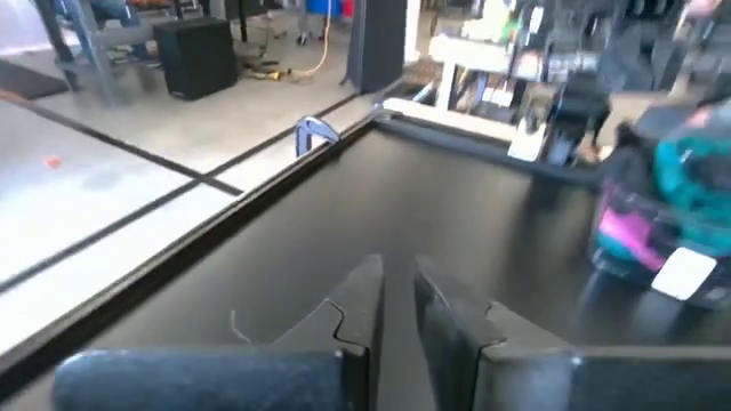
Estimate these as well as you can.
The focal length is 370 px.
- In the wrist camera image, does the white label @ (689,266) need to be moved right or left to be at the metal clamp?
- Left
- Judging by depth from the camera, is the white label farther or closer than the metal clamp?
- Closer
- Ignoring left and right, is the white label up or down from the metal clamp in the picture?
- Down
